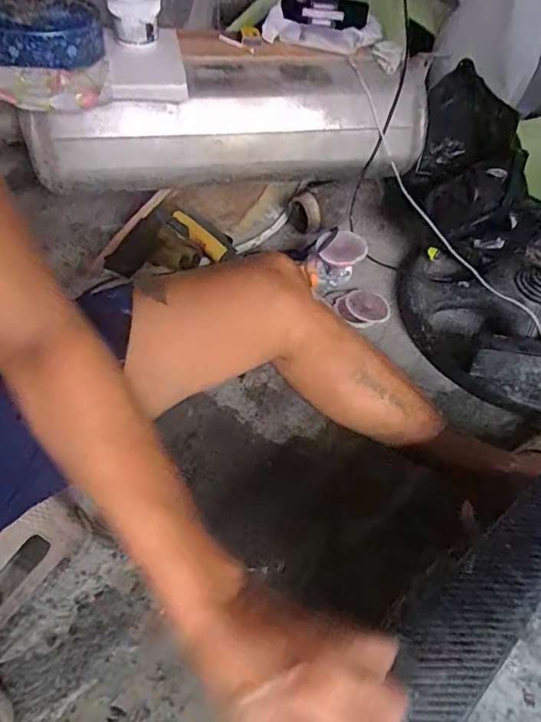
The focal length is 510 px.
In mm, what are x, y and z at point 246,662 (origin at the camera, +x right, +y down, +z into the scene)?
(-15, 192, 324)

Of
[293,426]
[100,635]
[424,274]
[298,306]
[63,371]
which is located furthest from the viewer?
[424,274]

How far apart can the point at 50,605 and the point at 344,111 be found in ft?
3.159

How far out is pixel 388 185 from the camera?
3.578ft

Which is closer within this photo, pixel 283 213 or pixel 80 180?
pixel 80 180

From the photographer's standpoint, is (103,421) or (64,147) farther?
(64,147)

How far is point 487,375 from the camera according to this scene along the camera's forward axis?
883 millimetres

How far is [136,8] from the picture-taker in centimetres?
87.9

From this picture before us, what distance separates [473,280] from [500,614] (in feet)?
2.479

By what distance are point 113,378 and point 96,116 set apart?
691 mm

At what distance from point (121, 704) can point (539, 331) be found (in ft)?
2.824

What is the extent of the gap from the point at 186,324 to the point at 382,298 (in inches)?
23.24

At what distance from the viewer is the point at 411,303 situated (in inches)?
39.53

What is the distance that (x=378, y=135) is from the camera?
3.267 feet

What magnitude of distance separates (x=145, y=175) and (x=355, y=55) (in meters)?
0.467

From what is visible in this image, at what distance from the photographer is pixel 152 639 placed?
64.6 cm

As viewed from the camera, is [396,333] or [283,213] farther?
[283,213]

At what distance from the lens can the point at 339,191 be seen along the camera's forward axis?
110.1 cm

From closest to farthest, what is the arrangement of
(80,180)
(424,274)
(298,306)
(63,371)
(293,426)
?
(63,371) < (298,306) < (293,426) < (80,180) < (424,274)

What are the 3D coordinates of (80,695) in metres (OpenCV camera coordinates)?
(-0.225, 0.397, 0.603)

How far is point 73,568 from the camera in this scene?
0.692 meters

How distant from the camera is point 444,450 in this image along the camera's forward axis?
0.747m

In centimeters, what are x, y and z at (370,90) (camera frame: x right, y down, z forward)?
(19.7, -53.3, 100.2)
